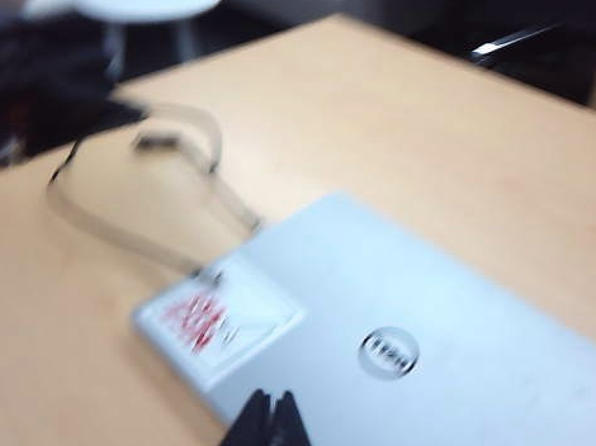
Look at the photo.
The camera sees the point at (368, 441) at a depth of 36.1 centimeters.
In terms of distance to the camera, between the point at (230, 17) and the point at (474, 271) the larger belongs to the point at (230, 17).
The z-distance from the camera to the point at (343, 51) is 86.6 centimeters.
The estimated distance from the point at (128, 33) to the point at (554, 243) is 212.8 centimeters.
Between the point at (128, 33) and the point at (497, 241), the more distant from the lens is the point at (128, 33).
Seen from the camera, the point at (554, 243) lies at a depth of 52.6 centimeters.
